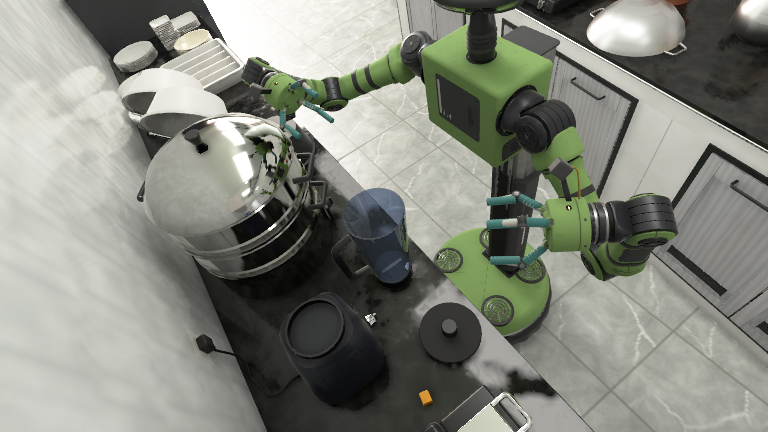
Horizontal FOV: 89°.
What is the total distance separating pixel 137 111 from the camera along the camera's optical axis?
168.2cm

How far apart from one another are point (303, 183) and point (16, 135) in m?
0.590

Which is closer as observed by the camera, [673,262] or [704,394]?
[704,394]

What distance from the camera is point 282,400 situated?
102.4 cm

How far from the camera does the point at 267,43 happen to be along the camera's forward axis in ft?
12.988

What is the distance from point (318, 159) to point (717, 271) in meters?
1.661

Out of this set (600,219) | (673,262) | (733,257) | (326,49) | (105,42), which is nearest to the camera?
(600,219)

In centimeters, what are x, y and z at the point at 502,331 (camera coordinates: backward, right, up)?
(-167.2, 50.4, -49.1)

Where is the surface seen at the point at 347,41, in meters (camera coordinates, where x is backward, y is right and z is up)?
(-3.691, -0.343, 1.639)

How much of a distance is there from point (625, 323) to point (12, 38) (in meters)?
2.434

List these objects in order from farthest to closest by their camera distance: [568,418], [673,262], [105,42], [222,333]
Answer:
[105,42] > [673,262] > [222,333] > [568,418]

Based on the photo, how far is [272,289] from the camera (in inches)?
46.22

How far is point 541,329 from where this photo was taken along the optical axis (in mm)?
1839

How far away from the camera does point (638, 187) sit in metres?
1.761

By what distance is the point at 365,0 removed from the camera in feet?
13.478

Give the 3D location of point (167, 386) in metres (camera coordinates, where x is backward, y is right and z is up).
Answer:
(-0.689, -0.380, -0.299)

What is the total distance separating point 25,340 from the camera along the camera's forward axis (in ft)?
1.521

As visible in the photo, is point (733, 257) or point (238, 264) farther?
point (733, 257)

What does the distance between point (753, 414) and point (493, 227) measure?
1.733 m

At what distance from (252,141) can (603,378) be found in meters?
1.688

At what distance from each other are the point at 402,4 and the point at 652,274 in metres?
2.571

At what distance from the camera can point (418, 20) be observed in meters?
2.974

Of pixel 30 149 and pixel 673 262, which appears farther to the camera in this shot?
pixel 673 262
